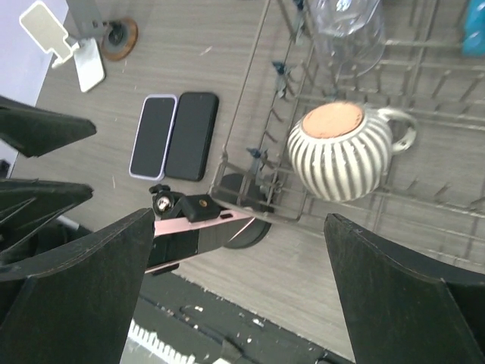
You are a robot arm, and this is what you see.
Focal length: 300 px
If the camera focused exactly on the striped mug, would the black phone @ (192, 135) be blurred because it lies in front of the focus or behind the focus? behind the focus
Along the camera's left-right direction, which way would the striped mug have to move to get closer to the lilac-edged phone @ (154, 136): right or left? left
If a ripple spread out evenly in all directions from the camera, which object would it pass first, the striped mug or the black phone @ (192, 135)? the striped mug
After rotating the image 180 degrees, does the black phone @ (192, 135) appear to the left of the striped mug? no
